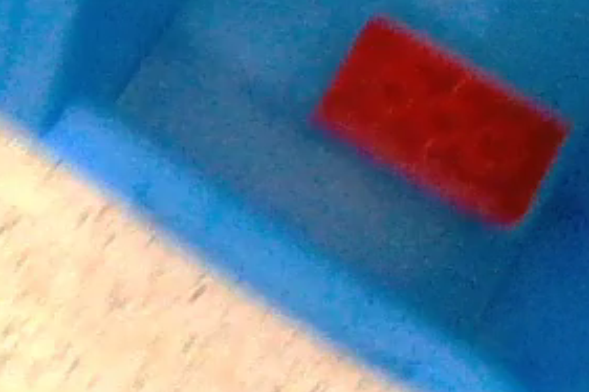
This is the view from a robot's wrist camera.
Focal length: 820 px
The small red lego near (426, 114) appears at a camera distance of 228mm.
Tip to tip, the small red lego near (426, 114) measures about 63mm.
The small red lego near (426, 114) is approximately 36mm in width.
